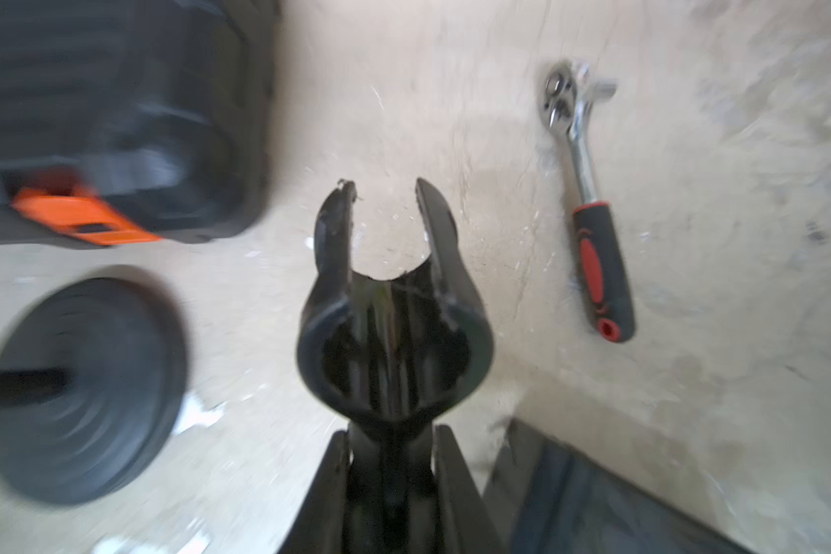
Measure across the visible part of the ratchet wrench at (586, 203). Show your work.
Real span ~ 14.0 cm
Edge pixels: (575, 63), (596, 326)
Apparent span = sqrt((596 - 575)**2 + (326 - 63)**2) = 264 px
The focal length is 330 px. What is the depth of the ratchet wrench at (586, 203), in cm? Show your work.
Distance = focal length * real span / apparent span = 330 * 14.0 / 264 = 17.5 cm
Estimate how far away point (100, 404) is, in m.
0.168
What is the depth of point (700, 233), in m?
0.185
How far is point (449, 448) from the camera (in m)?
0.083
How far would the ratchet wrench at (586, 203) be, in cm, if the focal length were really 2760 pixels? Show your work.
Distance = focal length * real span / apparent span = 2760 * 14.0 / 264 = 146.4 cm
